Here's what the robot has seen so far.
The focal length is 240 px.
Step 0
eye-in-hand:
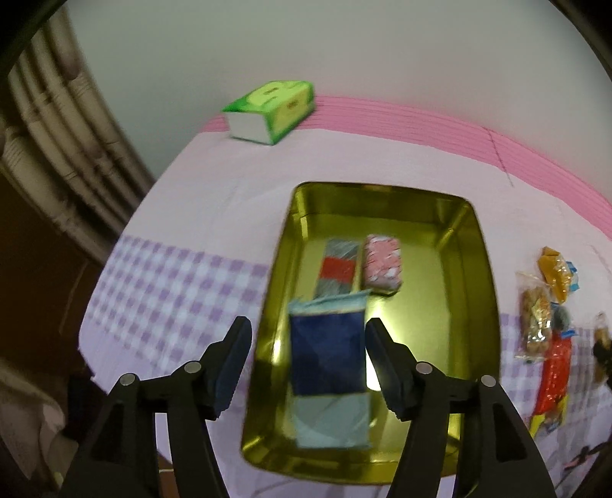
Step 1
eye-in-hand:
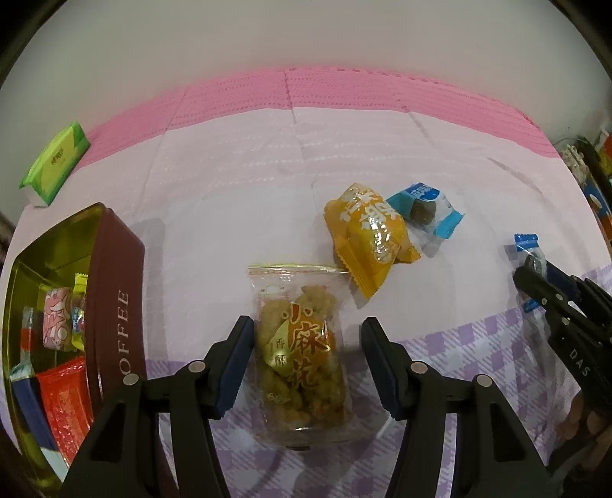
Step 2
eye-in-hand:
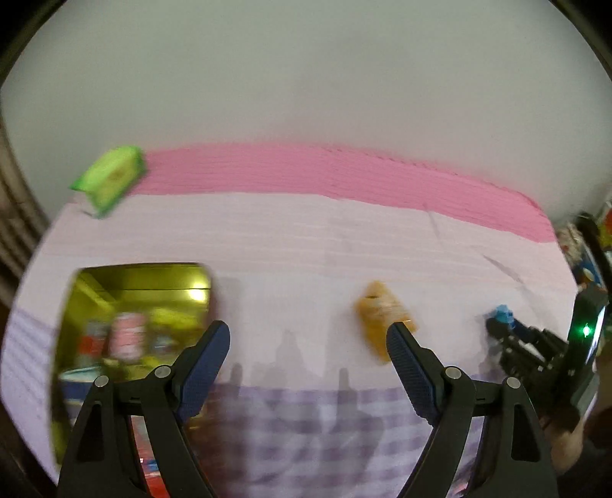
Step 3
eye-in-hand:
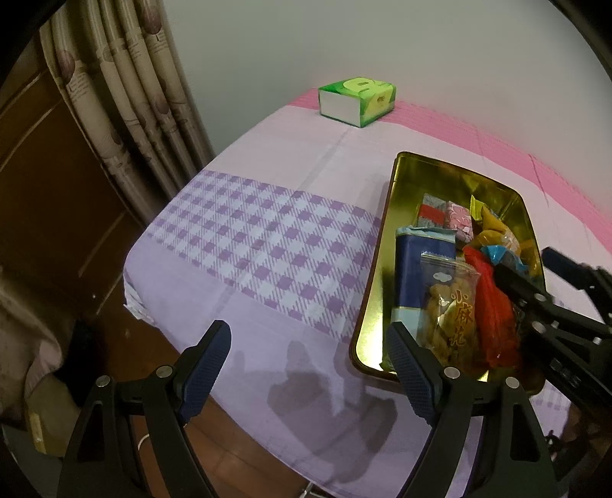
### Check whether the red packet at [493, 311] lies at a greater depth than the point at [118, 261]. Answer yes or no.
No.

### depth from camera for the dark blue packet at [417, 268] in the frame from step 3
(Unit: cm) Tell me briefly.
Maybe 17.0 centimeters.

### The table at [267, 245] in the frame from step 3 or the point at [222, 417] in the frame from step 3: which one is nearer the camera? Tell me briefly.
The table at [267, 245] in the frame from step 3.

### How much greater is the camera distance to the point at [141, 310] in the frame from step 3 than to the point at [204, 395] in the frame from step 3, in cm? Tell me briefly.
I'd say 19.5 centimeters.

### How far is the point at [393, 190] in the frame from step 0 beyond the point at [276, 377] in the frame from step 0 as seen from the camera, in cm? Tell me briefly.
Looks like 2.8 centimeters.

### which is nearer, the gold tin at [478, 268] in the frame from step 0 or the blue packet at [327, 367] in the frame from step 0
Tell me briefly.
the blue packet

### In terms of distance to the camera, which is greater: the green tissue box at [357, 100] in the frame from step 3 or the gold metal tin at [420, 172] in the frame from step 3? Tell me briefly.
I'd go with the green tissue box.

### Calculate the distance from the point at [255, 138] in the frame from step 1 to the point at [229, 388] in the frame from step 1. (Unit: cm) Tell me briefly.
Approximately 20.1 centimeters.

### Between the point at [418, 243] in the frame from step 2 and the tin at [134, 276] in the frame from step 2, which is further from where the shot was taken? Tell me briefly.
The point at [418, 243] in the frame from step 2, by depth.

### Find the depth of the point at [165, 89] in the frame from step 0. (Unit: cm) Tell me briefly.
About 42.4 centimeters from the camera.

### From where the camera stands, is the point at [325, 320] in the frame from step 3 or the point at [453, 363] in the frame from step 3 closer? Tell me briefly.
The point at [453, 363] in the frame from step 3, I think.

